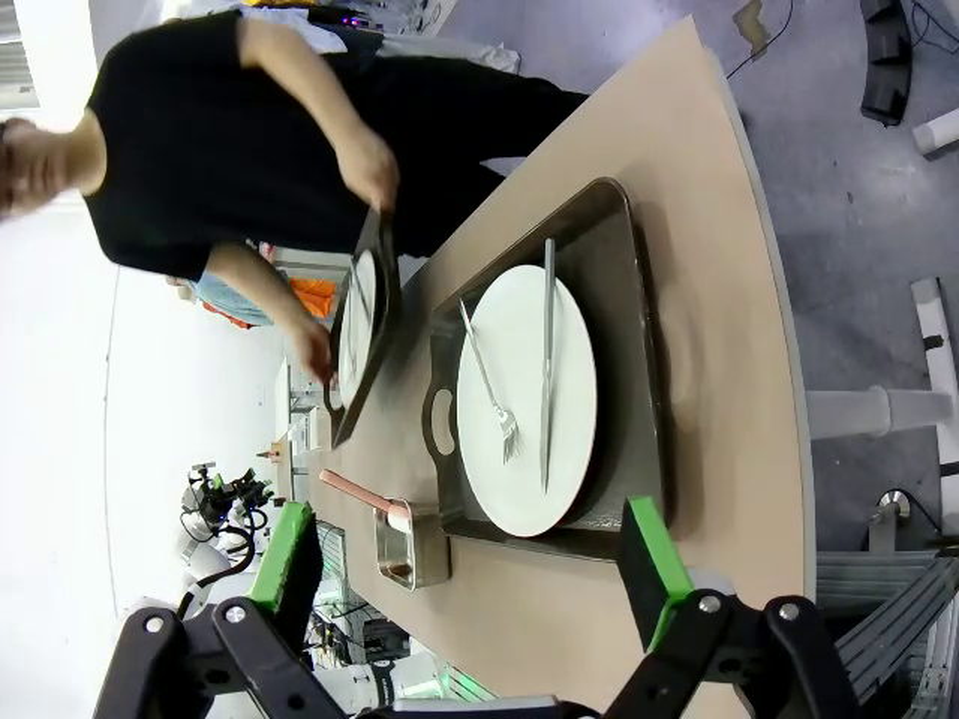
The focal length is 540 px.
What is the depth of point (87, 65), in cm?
285.0
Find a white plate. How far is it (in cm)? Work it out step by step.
Location: (507, 318)
Edges: (526, 265), (526, 535)
Size in pixels = 535 - 265 = 270 px
Physical size: about 25.4 cm
Distance from the camera = focal length * physical size / size in pixels = 540 * 25.4 / 270 = 50.8 cm
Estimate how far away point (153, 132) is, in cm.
72.2
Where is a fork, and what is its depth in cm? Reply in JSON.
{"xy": [507, 423], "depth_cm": 54.6}
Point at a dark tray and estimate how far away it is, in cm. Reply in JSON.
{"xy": [601, 247], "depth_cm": 44.0}
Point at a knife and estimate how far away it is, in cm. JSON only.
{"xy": [550, 243], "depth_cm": 46.2}
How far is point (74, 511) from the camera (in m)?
3.641
